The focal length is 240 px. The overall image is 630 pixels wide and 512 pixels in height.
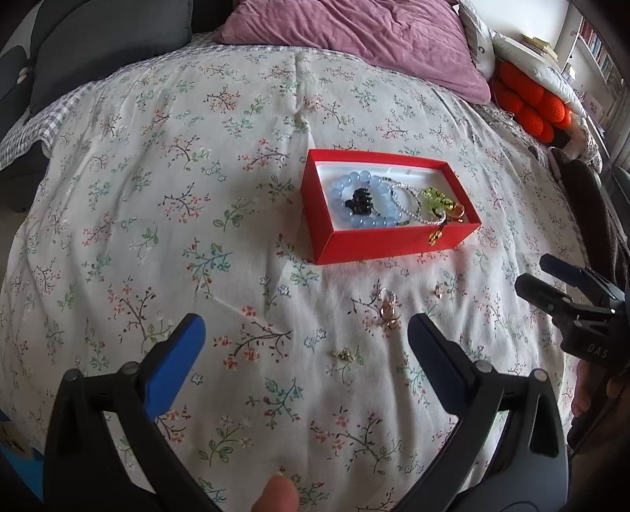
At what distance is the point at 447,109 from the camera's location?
0.379 m

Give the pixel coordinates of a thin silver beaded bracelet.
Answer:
[410,205]

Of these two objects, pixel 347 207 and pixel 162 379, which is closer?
pixel 162 379

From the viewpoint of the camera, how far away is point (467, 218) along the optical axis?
0.738 feet

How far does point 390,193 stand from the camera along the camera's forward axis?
0.213 metres

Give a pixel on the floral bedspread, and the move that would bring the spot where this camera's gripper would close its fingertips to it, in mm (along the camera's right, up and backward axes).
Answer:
(177,189), offset (-135, 97, -97)

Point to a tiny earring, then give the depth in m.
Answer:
[439,290], 0.220 m

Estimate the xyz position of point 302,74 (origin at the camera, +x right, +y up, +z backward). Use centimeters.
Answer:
(-0.4, 28.5, -32.5)

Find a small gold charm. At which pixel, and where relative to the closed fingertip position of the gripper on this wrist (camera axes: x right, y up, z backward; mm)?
[435, 236], offset (118, 45, -65)

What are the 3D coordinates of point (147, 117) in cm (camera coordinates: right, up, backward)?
(-25.9, 21.4, -29.3)

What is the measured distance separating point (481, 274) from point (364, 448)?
0.228 meters

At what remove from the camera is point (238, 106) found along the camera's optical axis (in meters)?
0.303

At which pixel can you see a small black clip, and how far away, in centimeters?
(359,202), 19.6 centimeters

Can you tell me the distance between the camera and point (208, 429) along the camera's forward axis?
0.131 m

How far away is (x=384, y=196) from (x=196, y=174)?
20.0 centimetres

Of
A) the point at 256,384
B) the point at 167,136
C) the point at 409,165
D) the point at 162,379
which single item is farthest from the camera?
the point at 167,136

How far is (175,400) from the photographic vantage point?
0.138 metres

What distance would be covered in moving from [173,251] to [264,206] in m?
0.095

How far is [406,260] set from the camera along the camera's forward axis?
0.767ft

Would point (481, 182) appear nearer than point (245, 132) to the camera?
No

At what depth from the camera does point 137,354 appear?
0.148 meters

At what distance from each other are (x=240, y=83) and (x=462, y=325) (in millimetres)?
439

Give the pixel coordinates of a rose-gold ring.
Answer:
(388, 311)
